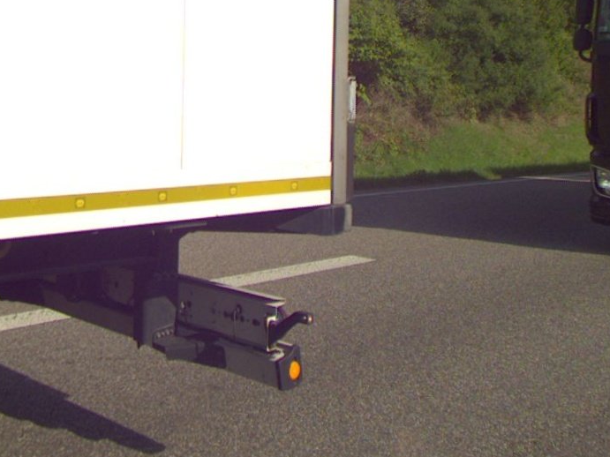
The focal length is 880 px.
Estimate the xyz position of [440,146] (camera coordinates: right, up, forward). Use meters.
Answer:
(3.78, 2.38, 26.55)

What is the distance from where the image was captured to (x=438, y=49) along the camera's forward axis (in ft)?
104

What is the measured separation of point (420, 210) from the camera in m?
12.9

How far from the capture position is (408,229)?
1083cm

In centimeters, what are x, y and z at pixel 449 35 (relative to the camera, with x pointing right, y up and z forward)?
(502, 668, 3225)

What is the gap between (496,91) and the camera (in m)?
30.9

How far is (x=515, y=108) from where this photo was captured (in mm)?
34170

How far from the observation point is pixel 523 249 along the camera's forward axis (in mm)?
9715

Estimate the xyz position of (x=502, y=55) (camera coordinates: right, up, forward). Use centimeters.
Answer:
(696, 609, 3312)

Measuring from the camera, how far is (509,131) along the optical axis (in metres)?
31.5

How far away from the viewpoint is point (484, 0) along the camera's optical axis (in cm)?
3581

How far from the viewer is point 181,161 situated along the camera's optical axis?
2.76m
